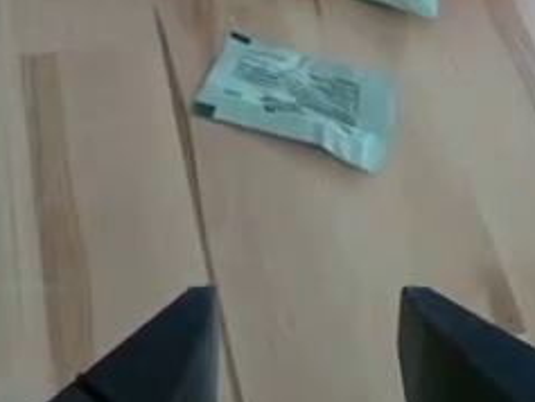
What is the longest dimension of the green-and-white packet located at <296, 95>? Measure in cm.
5.9 cm or so.

